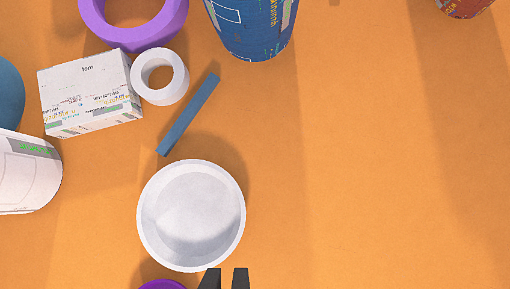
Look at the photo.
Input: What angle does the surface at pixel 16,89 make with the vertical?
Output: About 0 deg
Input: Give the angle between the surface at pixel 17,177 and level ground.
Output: About 90 deg
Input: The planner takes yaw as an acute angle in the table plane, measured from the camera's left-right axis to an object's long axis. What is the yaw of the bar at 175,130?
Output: About 56 deg
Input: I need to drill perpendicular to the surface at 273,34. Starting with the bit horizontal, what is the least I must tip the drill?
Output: About 2 deg
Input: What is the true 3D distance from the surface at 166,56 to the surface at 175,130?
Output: About 0.07 metres
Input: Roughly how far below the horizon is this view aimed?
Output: About 80 deg
